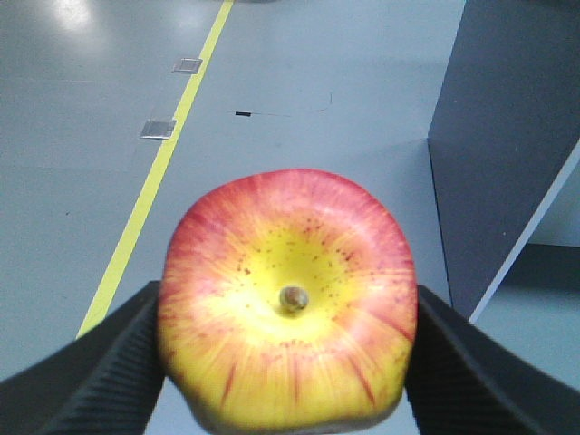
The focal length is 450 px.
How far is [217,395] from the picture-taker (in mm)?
82

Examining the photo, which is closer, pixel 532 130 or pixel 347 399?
pixel 347 399

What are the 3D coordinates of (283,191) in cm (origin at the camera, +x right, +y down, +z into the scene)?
(-0.2, -0.3, 12.6)

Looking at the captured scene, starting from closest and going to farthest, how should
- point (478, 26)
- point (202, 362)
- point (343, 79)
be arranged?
1. point (202, 362)
2. point (478, 26)
3. point (343, 79)

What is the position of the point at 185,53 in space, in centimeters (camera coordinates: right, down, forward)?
(-48.4, -70.5, 210.9)

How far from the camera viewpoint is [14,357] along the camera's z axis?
3.824ft

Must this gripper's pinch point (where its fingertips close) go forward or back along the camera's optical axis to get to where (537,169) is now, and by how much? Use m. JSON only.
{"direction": "forward", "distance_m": 0.675}

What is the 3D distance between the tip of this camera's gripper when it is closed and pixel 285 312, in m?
0.007

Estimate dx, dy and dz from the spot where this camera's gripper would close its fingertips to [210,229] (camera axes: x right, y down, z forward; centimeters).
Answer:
(-2.1, -2.3, 0.0)

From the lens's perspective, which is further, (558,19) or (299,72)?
(299,72)

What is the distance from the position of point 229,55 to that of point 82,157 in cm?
82.9

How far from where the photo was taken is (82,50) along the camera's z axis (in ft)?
7.070

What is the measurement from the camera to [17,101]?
1889mm

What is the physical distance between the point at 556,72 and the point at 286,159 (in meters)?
0.983

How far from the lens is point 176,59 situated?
207.6cm

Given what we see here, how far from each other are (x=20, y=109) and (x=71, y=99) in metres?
0.200

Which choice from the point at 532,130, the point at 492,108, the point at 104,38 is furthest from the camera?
the point at 104,38

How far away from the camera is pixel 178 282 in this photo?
0.114 metres

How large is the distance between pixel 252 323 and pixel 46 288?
1391mm

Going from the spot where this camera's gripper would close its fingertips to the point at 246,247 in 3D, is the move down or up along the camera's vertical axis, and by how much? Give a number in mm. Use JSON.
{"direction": "up", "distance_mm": 18}

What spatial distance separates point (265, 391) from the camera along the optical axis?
0.101 m

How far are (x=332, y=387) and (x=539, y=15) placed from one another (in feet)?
3.063

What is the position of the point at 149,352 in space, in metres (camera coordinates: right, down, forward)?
(-0.034, 0.036, 0.110)

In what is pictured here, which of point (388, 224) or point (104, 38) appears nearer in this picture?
point (388, 224)

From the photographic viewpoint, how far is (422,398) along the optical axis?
0.386ft

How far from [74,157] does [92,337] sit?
5.687 feet

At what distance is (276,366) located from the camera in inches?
4.07
